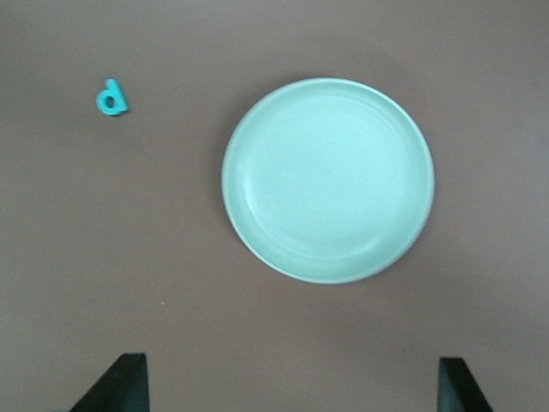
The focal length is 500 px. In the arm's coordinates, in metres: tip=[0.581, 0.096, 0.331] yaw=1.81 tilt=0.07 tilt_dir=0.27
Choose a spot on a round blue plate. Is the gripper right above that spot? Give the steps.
Round blue plate: at (328, 174)
Spot straight below the gripper: (314, 187)
Offset right in the image ≈ 0.014 m
Offset up in the image ≈ 0.013 m
Image right, in the arm's axes = (cos(yaw), sin(yaw)) = (cos(1.81), sin(1.81)) = (-0.237, 0.972)
Image up, in the arm's axes = (-sin(yaw), cos(yaw)) = (-0.972, -0.237)
Move = offset right * image right + offset up * image up = 0.014 * (-0.237, 0.972) + 0.013 * (-0.972, -0.237) = (-0.016, 0.011) m
Goal = tip + move = (0.581, 0.096) + (-0.016, 0.011) = (0.565, 0.107) m
Length of the move = sqrt((-0.016)^2 + 0.011^2) = 0.019 m
Lined up (within 0.02 m)? 0.019 < 0.02, so yes
